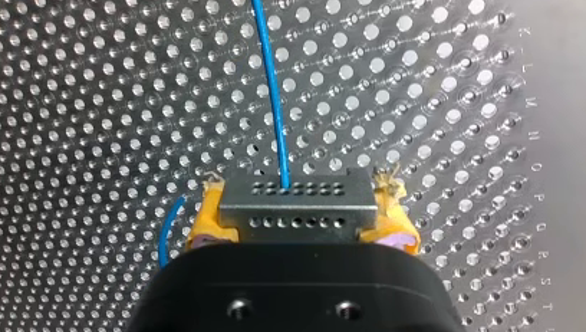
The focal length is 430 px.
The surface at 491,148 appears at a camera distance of 0.268 meters.
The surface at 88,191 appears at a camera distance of 0.386 meters.
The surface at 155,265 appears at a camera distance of 0.389 meters.
